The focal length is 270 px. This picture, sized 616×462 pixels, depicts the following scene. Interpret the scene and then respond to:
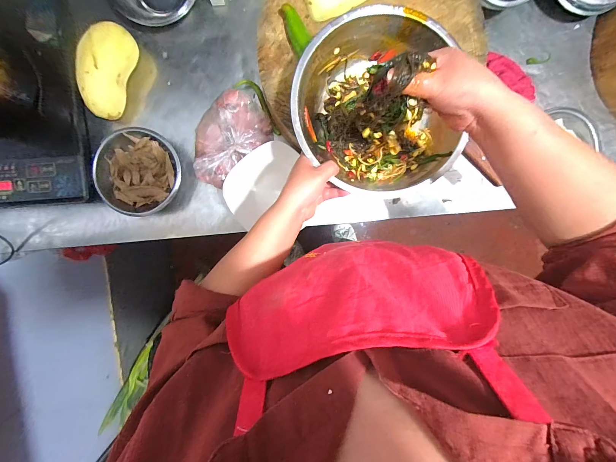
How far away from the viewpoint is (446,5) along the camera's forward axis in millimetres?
444

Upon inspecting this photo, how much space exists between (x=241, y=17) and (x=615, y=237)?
66.3 centimetres

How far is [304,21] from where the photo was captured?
439mm

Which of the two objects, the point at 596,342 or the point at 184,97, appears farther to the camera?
the point at 184,97

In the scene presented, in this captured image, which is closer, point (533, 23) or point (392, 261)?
point (392, 261)

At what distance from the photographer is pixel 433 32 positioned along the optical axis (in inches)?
15.06

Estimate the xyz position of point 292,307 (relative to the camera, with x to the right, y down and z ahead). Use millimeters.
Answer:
(-13, 68, 238)

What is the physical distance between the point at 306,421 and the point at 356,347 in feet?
0.17

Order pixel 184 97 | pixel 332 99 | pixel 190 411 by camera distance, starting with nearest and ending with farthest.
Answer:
pixel 190 411 → pixel 332 99 → pixel 184 97

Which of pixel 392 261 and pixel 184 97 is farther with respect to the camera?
pixel 184 97

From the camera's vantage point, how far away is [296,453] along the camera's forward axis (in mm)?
143

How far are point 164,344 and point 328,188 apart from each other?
0.986 feet

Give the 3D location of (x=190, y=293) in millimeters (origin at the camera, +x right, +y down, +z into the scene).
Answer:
(-150, 81, 341)

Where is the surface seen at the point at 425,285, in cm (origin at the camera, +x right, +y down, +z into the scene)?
(10.4, 4.8, 23.3)

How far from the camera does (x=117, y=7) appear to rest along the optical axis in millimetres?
477

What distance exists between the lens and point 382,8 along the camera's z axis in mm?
374

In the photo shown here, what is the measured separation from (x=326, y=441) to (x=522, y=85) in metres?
0.69

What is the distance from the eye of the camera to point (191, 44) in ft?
1.73

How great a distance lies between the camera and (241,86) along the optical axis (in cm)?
52.5

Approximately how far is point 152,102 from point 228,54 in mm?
182

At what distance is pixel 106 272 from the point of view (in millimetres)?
906

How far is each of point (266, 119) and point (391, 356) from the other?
0.49 meters

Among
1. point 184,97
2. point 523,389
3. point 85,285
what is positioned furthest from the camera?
point 85,285
